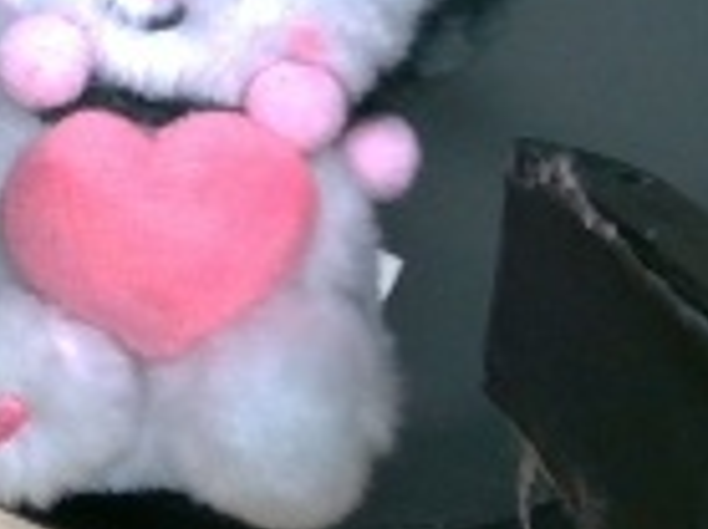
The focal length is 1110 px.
- Who's farther from the camera here, the point at [481, 180] or the plush toy at [175, 78]? Tell me briefly.
- The point at [481, 180] is farther.
- what is distance of the point at [420, 424] to the camera
Answer in inches. Tell me briefly.
- Looks like 6.5 inches.
- The point at [420, 424] from the plush toy at [175, 78], distance in inches? Tell me briefly.
- Somewhere around 2.7 inches.
- I'm wondering how far the point at [440, 134] is from the point at [89, 216]. Answer in inches. Tell me briefly.
- Around 2.6 inches.
- How far does the point at [522, 470] lie from the point of view of this shot in inches? Tell me briefly.
- Roughly 6.6 inches.
- is the point at [435, 312] further away than 10 inches from cam
True or false?
- false
- Does the gap between the lens and the point at [440, 134] exceed 9 inches? True or false?
- false
